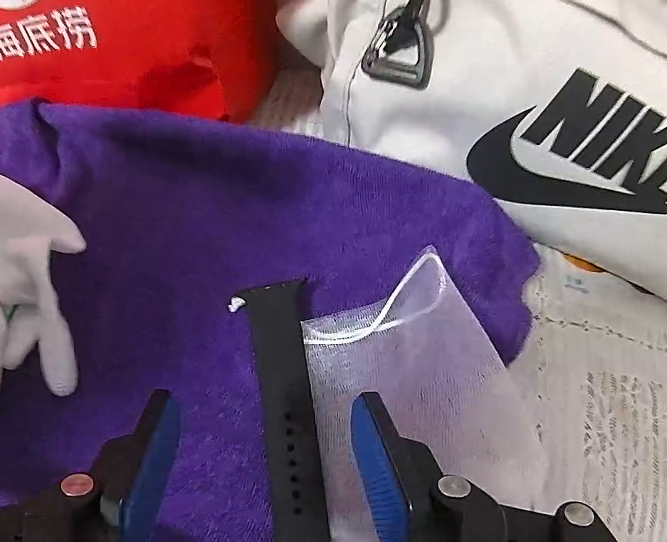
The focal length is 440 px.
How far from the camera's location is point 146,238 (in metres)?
0.213

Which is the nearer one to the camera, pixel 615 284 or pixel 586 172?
pixel 586 172

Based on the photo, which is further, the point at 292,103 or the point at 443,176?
the point at 292,103

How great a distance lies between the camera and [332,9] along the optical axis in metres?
0.201

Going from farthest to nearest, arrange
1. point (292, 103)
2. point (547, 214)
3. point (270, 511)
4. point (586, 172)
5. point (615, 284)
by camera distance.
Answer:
point (292, 103), point (615, 284), point (547, 214), point (586, 172), point (270, 511)

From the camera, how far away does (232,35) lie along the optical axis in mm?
213

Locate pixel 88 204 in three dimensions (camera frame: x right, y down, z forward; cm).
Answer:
(-14.1, -4.0, 22.5)

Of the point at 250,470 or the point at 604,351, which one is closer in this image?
the point at 250,470

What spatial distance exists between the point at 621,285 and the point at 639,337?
33mm

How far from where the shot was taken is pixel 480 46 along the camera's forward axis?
166 mm

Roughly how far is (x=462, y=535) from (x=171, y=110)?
24.3cm

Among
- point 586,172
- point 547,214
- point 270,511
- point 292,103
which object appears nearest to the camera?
point 270,511

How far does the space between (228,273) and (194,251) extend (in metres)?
0.023

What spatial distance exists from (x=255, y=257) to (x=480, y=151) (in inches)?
4.63

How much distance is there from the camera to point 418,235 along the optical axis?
0.645 feet

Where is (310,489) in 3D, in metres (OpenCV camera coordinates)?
(-0.006, 0.081, 0.149)

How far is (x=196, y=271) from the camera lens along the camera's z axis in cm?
20.3

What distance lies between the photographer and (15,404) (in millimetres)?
158

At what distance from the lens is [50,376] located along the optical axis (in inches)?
6.20

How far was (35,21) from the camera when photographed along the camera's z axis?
177 mm

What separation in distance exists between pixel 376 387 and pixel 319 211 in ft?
0.296

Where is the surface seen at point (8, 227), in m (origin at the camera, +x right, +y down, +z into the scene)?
(-0.153, -0.023, 0.165)

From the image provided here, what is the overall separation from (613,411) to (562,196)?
4.17 inches
